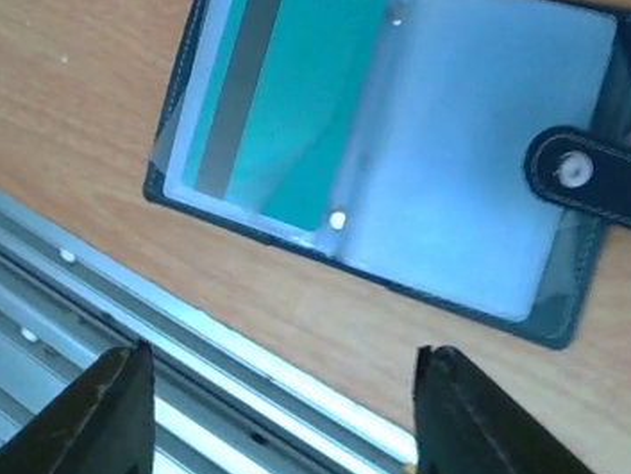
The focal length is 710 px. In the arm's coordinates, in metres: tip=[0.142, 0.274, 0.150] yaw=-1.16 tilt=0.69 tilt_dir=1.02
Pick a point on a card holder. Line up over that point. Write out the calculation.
Card holder: at (417, 131)
Going straight down, the gripper lands at: (470, 282)
Error right in the picture: about -0.015 m
Error up in the picture: about 0.047 m
Picture right, in the arm's axes = (cos(yaw), sin(yaw)) = (cos(-1.16), sin(-1.16)) = (0.399, -0.917)
Picture up, in the arm's axes = (-sin(yaw), cos(yaw)) = (0.917, 0.399)
Move = error right * picture right + error up * picture up = -0.015 * (0.399, -0.917) + 0.047 * (0.917, 0.399) = (0.037, 0.033) m
Target = tip + move = (0.142, 0.274) + (0.037, 0.033) = (0.179, 0.307) m
Length of the move = sqrt(0.037^2 + 0.033^2) = 0.050 m
Already lined up (within 0.02 m)? 0.050 >= 0.02, so no
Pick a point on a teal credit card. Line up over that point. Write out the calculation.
Teal credit card: at (302, 27)
Going straight down, the gripper lands at: (470, 282)
Error right in the picture: about -0.054 m
Error up in the picture: about 0.084 m
Picture right, in the arm's axes = (cos(yaw), sin(yaw)) = (cos(-1.16), sin(-1.16)) = (0.399, -0.917)
Picture up, in the arm's axes = (-sin(yaw), cos(yaw)) = (0.917, 0.399)
Move = error right * picture right + error up * picture up = -0.054 * (0.399, -0.917) + 0.084 * (0.917, 0.399) = (0.055, 0.083) m
Target = tip + move = (0.142, 0.274) + (0.055, 0.083) = (0.197, 0.357) m
Length of the move = sqrt(0.055^2 + 0.083^2) = 0.100 m
Already lined up (within 0.02 m)? 0.100 >= 0.02, so no
